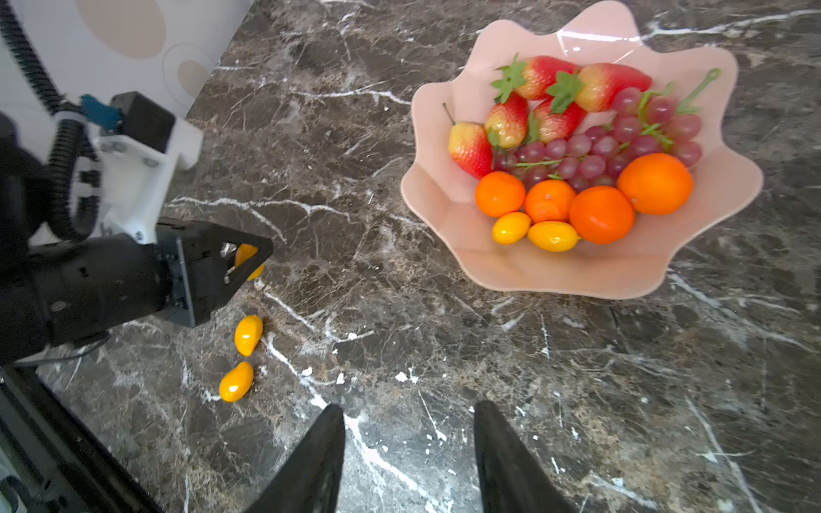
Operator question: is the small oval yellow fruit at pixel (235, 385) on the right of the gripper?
No

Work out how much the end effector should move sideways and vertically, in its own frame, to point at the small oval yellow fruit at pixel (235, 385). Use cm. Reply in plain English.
In gripper coordinates, pointing the fingers straight at the small oval yellow fruit at pixel (235, 385) calls for a shift of 18 centimetres to the left and 16 centimetres down.

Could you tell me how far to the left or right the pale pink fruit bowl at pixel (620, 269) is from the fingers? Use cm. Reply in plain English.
For the fingers to line up with the pale pink fruit bowl at pixel (620, 269), the hand should shift 15 centimetres to the right.

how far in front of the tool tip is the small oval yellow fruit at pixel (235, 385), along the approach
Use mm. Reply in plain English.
The gripper's remaining advance to be level with the small oval yellow fruit at pixel (235, 385) is 146 millimetres.

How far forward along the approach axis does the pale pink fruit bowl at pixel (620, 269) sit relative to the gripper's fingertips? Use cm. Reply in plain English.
Only counting the approach direction, the pale pink fruit bowl at pixel (620, 269) is forward of the fingertip plane by 11 centimetres.

